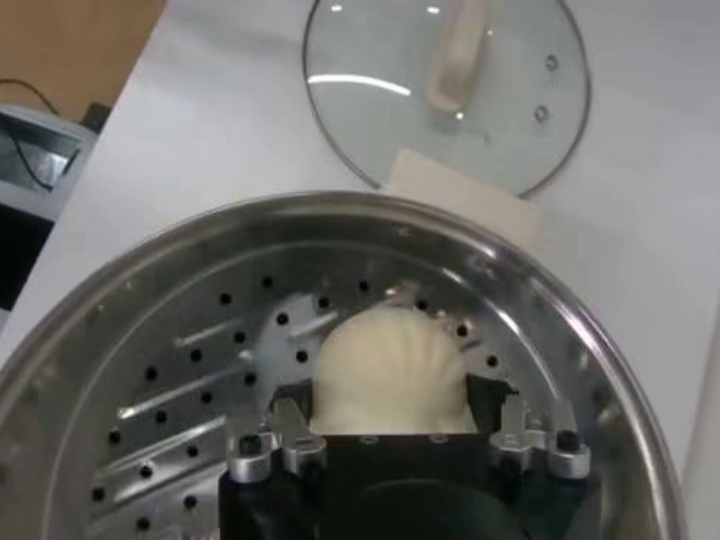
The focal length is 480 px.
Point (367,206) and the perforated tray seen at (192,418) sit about 14.6 cm from each other.
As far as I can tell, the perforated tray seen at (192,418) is 25.4 cm from the camera.
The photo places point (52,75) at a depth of 115.7 cm.
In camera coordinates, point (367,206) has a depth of 21.5 cm.
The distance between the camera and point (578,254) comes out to 44.3 cm.
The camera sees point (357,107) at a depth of 44.7 cm.
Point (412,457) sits 15.1 cm from the camera.
